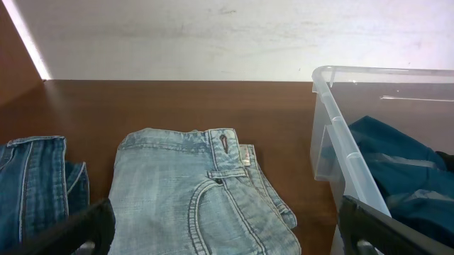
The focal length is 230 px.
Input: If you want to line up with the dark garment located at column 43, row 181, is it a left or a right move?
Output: left
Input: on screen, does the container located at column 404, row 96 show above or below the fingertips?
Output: above
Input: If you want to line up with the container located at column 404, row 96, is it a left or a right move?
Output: right
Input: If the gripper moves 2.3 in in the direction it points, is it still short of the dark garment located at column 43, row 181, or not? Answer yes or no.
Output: yes
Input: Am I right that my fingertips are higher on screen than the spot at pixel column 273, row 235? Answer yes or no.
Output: yes
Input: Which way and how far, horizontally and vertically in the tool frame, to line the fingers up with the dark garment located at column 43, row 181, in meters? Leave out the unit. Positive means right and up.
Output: (-0.212, -0.099)
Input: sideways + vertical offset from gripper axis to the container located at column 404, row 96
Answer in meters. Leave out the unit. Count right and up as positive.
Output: (0.247, -0.028)
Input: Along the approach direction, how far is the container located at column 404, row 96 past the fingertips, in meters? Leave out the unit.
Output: 0.235
